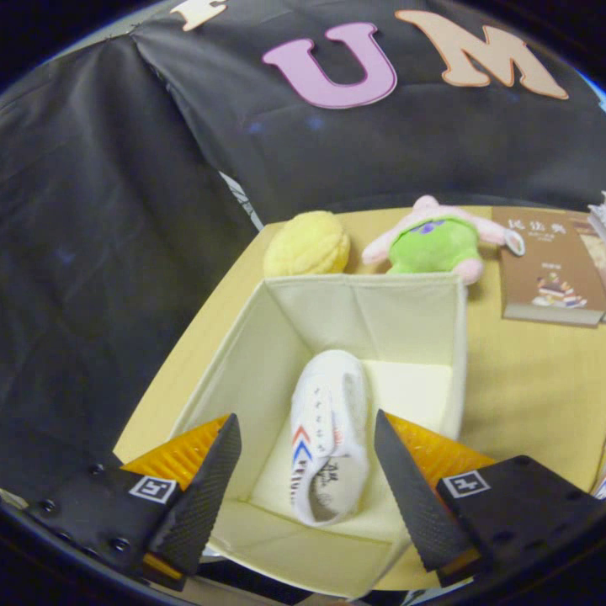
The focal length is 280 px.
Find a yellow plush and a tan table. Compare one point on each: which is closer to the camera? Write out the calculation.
Yellow plush: pixel (306, 245), depth ≈ 44.6 cm
Tan table: pixel (540, 379), depth ≈ 23.4 cm
Compare the depths: 23.4 < 44.6
Answer: tan table
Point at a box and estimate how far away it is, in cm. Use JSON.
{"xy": [250, 358], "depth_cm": 24.7}
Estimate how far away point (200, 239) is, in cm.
73.0
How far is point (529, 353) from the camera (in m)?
0.260
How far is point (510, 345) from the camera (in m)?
0.281
